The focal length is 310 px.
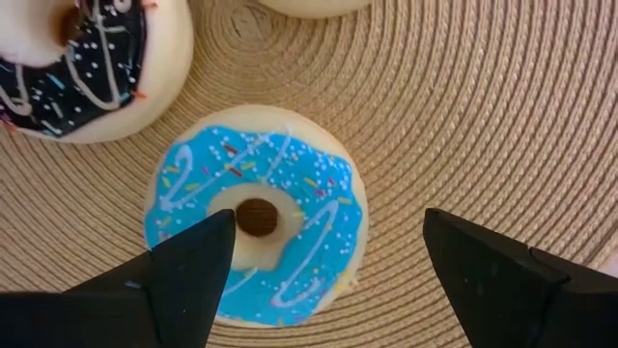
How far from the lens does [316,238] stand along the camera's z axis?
0.102 metres

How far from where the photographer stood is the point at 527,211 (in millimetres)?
131

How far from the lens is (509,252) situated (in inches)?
2.94

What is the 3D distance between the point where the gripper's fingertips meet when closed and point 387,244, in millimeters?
36

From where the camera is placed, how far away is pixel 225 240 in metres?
0.090

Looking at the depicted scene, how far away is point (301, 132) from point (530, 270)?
2.74 inches

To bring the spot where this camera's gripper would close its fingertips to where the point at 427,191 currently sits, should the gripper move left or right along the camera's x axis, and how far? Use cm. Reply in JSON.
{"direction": "right", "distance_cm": 3.9}

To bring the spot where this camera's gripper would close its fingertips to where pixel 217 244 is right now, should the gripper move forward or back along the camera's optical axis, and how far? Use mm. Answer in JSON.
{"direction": "back", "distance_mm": 25}

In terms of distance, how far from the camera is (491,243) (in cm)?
8.0

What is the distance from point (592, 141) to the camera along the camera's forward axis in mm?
126

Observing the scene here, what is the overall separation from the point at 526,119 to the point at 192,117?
5.30 inches

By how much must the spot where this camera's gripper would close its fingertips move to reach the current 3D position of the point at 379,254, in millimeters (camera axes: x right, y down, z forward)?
(20, 17, 25)

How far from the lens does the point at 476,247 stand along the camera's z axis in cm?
8.2

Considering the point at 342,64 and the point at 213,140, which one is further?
the point at 342,64

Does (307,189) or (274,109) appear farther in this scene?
(274,109)

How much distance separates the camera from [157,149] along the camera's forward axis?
0.129 meters

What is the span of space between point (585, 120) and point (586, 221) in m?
0.043

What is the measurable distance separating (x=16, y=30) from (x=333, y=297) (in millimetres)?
136

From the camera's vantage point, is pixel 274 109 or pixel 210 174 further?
pixel 274 109

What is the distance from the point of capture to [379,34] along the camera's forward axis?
0.401 ft

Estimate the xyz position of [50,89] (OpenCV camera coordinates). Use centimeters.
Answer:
(-8.0, -2.6, 9.7)

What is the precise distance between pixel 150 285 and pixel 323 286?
0.198ft

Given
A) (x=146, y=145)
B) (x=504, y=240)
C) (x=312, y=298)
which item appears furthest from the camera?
(x=146, y=145)

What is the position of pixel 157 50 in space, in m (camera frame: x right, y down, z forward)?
(-0.047, -0.038, 0.098)

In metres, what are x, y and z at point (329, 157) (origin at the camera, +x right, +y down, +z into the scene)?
(0.007, -0.005, 0.102)

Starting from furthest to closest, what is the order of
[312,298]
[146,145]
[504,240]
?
[146,145] > [312,298] > [504,240]

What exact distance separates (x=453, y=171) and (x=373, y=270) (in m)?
0.053
